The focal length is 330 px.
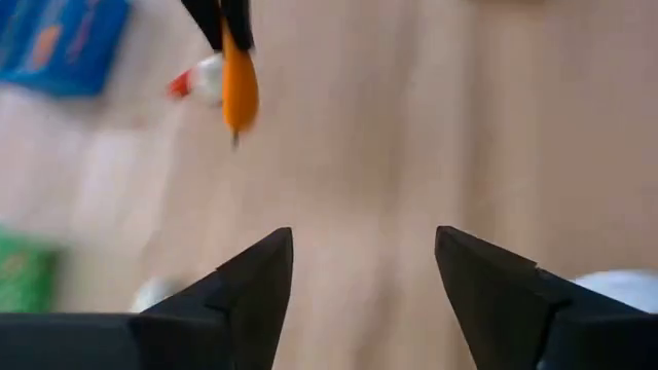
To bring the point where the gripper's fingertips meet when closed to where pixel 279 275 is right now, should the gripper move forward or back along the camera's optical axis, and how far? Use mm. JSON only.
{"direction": "back", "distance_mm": 17}

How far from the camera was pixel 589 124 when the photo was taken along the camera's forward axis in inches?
8.66

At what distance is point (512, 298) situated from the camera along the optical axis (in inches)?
2.68

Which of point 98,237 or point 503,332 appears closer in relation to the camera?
point 503,332

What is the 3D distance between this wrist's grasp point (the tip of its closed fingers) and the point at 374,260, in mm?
124

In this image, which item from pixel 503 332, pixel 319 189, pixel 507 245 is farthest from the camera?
pixel 319 189

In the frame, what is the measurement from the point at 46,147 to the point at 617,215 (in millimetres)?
481

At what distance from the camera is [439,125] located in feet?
0.80

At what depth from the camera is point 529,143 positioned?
22.6 cm

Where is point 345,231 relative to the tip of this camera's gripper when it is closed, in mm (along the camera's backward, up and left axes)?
(-129, -12, 0)

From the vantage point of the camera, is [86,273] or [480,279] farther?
[86,273]

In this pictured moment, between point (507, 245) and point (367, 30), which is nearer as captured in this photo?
point (507, 245)

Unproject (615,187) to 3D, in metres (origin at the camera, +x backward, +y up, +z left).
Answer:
(-0.207, 0.001, -0.178)

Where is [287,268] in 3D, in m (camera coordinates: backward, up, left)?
(-0.104, -0.025, 0.014)

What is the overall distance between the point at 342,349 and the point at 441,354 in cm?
6.2

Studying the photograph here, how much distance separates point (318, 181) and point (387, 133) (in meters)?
0.06

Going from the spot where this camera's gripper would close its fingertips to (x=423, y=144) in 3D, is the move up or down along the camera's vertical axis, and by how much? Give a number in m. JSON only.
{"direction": "up", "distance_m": 0.051}

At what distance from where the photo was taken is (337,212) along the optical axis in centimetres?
24.3

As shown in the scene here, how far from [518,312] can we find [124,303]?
28.8 cm

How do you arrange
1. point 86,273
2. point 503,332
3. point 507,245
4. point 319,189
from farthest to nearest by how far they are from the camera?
point 86,273
point 319,189
point 507,245
point 503,332

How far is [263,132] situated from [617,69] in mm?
259

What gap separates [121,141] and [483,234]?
31.8cm

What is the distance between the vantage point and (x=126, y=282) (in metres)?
0.27

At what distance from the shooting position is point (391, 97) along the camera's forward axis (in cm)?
25.9

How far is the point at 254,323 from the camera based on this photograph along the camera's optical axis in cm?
7.4

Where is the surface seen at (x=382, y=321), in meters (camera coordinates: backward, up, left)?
(-0.216, -0.086, -0.033)

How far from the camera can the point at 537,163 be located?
221mm
